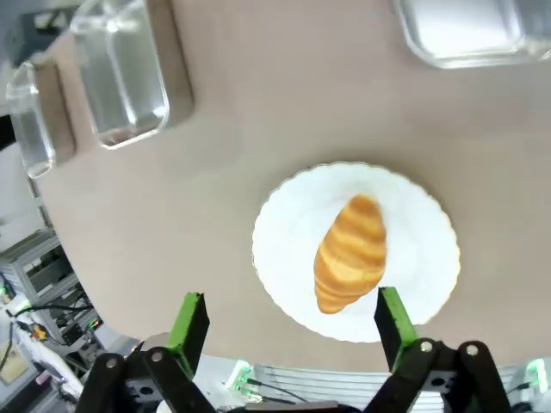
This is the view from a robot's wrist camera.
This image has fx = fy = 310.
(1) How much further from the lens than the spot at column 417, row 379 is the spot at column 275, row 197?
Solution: How much farther the spot at column 275, row 197 is than the spot at column 417, row 379 from the camera: 23.7 cm.
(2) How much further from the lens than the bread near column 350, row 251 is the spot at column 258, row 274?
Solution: How much farther the spot at column 258, row 274 is than the bread near column 350, row 251 from the camera: 10.8 cm.
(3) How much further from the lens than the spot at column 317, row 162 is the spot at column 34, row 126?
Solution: How much farther the spot at column 34, row 126 is than the spot at column 317, row 162 from the camera: 13.8 cm.
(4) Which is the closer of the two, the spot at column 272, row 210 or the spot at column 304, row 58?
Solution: Comparing the spot at column 272, row 210 with the spot at column 304, row 58, the nearer to the camera is the spot at column 304, row 58.
